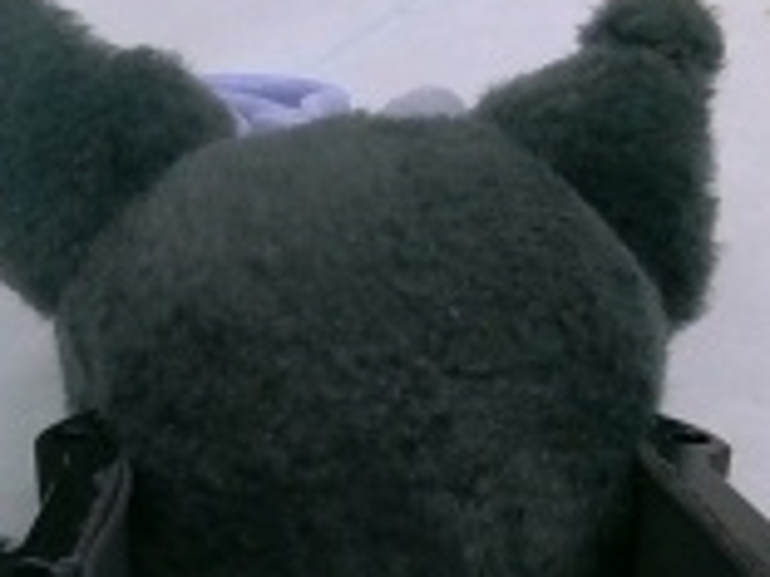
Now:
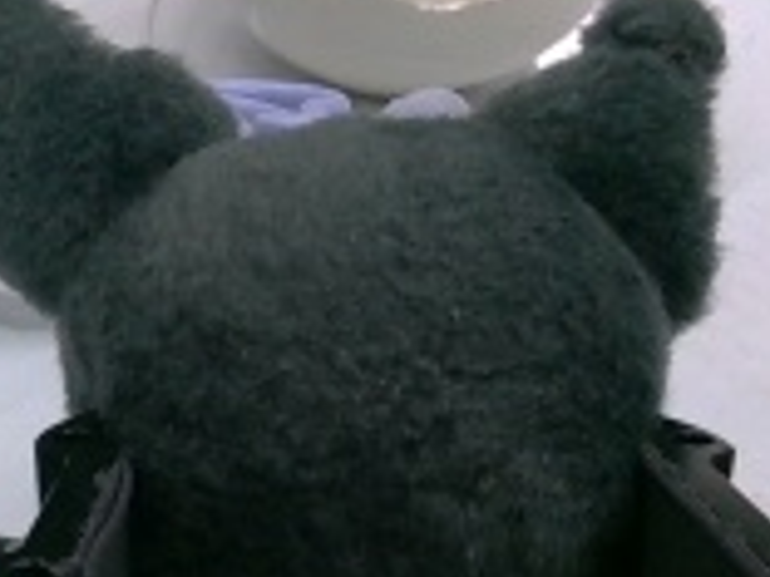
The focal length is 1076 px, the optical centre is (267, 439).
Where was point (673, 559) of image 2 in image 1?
on the gripper
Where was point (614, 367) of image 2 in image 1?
on the gripper
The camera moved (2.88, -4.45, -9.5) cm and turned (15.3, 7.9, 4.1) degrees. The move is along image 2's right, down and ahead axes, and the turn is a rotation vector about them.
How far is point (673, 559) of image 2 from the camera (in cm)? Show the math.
Same point in image 1: it moves with the camera, so can't triangulate
Depth ≈ 8.2 cm
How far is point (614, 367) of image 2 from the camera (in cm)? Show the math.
Same point in image 1: it moves with the camera, so can't triangulate
Depth ≈ 8.6 cm
